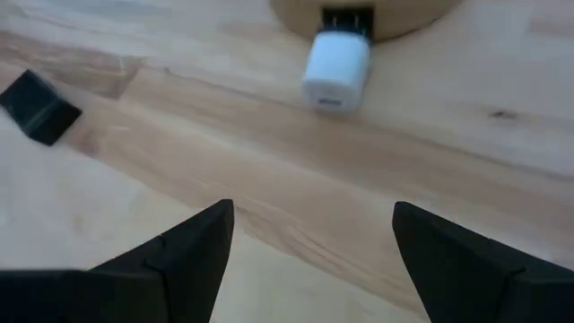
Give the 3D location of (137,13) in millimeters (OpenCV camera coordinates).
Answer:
(-128, -126, 246)

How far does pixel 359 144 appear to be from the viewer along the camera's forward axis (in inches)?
6.15

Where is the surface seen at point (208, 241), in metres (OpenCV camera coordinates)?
(-0.022, 0.022, 0.080)

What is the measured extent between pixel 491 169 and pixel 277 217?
0.106 m

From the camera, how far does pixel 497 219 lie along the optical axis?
0.128 meters

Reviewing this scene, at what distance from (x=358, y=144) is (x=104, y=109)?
18.5 cm

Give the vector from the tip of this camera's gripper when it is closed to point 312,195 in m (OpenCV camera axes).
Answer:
(0.003, -0.001, 0.043)

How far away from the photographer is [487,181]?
0.442 feet

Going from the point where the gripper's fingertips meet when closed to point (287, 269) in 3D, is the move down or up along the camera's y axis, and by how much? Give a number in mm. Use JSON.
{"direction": "down", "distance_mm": 34}

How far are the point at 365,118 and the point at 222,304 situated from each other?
122 millimetres

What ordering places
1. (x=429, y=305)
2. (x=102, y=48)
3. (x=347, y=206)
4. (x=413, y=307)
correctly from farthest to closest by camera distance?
(x=102, y=48) → (x=347, y=206) → (x=413, y=307) → (x=429, y=305)

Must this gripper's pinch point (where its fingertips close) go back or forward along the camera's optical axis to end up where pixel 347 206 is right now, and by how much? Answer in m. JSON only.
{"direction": "forward", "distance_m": 0.037}

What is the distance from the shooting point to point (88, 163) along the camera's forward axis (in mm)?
199

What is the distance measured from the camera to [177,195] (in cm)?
17.2

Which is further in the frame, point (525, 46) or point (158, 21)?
point (158, 21)

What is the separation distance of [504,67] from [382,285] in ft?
0.424

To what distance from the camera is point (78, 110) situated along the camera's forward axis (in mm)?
215

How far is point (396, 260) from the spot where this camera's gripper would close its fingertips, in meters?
0.052

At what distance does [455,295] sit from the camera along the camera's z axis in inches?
2.88

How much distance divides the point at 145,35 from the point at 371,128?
0.196 metres

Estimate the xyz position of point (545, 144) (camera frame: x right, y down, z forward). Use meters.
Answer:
(0.120, -0.008, 0.134)

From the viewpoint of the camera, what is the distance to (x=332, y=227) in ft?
0.473

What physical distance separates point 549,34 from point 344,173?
0.429 ft

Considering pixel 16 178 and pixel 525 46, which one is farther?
pixel 16 178

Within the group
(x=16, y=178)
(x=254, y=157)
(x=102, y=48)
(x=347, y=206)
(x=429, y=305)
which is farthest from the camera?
(x=102, y=48)

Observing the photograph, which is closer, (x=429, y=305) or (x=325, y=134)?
(x=429, y=305)

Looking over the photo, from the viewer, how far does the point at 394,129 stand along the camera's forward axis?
0.155 meters
